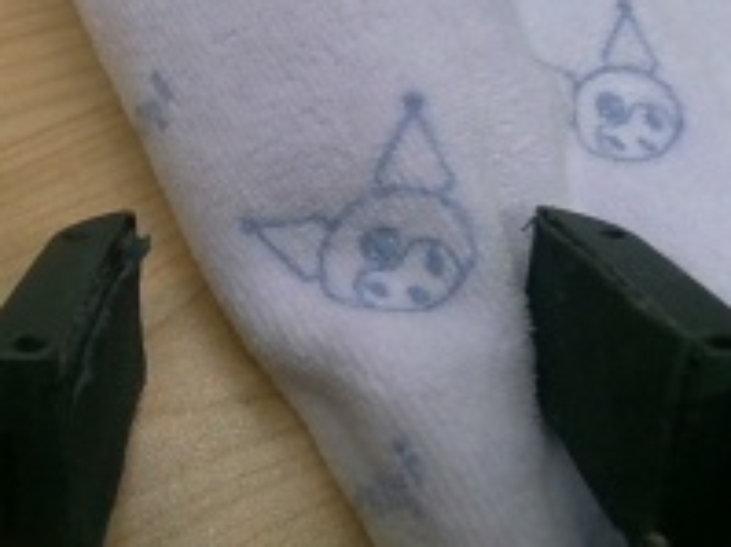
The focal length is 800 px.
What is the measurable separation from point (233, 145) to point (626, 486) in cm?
6.1

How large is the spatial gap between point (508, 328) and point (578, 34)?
60mm

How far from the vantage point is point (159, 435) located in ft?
0.34

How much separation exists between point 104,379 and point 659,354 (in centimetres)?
5.1

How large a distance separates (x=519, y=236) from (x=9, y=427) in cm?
6.1

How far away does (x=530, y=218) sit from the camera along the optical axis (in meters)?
0.10

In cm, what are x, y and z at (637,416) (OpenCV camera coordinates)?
(2.4, 1.3, 7.7)

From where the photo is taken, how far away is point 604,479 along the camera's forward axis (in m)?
0.08

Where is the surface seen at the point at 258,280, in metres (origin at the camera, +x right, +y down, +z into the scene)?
(-0.014, 0.001, 0.105)

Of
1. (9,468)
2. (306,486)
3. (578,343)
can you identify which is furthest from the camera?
(306,486)

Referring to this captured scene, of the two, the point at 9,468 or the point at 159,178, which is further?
the point at 159,178

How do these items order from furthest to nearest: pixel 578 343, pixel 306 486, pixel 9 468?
pixel 306 486 > pixel 578 343 > pixel 9 468

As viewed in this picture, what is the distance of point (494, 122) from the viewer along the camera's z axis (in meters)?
0.11

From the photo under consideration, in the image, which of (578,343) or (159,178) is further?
(159,178)

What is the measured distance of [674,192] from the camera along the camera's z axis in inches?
4.22

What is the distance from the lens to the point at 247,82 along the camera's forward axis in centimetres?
10.5

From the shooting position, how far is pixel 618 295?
79 millimetres

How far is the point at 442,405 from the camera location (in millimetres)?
101

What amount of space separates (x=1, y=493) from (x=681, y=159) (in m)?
0.09

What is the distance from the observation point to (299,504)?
4.15 inches

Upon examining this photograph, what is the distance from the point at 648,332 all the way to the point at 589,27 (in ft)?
0.24

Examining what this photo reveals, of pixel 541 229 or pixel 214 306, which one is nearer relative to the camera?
pixel 541 229

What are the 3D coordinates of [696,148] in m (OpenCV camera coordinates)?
(0.045, -0.017, 0.117)
